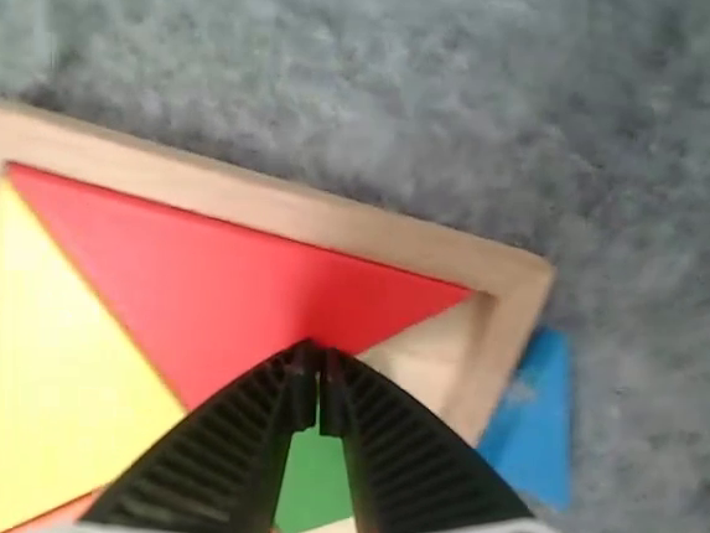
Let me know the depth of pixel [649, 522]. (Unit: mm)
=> The camera is 153 millimetres from pixel [649, 522].
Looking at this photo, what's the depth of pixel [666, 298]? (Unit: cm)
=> The camera is 13.1 centimetres from pixel [666, 298].
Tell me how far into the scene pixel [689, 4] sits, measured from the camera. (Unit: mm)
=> 111 millimetres.
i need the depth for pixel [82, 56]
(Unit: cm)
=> It's roughly 11.4 centimetres from the lens.
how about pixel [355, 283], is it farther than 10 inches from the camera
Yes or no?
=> No.
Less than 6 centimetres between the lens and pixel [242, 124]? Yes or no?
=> No.
